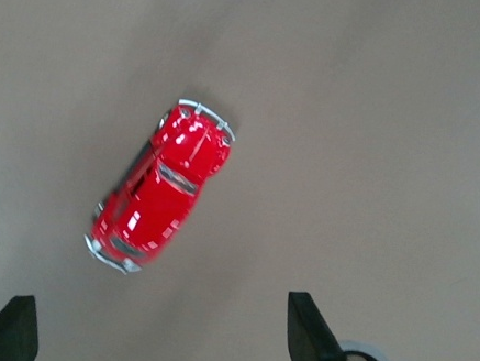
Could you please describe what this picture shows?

A small red toy car sits on a plain greyish-beige surface, seen from above, with dark gripper fingers at the bottom edge.

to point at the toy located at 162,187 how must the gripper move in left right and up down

left: 1 centimetre, then up: 3 centimetres

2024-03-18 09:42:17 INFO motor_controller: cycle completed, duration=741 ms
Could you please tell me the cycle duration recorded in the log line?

741 ms.

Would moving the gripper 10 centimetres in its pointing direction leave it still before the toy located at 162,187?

no

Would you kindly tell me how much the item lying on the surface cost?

I'm sorry, but I can't tell its price from the photo.

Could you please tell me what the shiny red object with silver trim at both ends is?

A toy car.

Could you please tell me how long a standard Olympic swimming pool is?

A standard Olympic swimming pool is 50 metres long.

